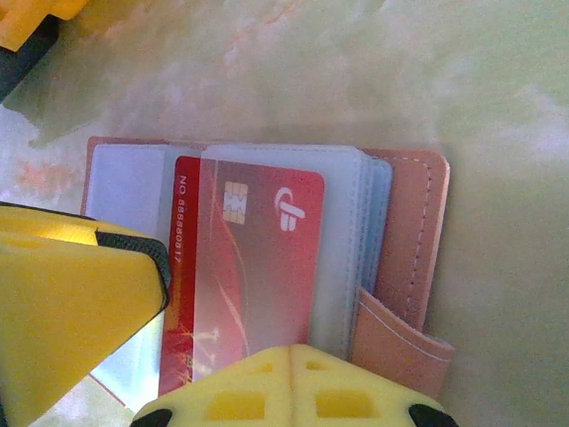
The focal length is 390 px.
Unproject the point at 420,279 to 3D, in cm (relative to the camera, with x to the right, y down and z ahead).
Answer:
(3.1, 1.5, 8.6)

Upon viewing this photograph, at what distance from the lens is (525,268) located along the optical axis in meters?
0.076

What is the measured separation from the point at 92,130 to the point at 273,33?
11.7cm

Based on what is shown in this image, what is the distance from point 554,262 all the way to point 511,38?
0.047 metres

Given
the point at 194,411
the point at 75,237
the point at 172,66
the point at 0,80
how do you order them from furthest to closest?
the point at 0,80
the point at 172,66
the point at 75,237
the point at 194,411

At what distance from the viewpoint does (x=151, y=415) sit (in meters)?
0.062

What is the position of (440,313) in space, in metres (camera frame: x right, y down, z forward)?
(0.035, 0.022, 0.085)

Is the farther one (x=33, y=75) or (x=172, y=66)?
(x=33, y=75)

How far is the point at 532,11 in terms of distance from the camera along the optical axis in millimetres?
79

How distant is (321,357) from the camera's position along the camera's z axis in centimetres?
8.3

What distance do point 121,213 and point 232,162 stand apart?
6.5 centimetres

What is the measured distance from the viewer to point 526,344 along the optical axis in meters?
0.075

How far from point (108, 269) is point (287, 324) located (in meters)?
0.043

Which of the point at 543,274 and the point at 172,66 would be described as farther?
the point at 172,66

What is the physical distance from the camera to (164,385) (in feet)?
0.400

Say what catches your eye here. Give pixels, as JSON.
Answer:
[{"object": "clear sleeve", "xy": [251, 264]}]

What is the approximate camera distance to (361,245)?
0.280 feet

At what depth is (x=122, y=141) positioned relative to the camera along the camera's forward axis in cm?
17.3
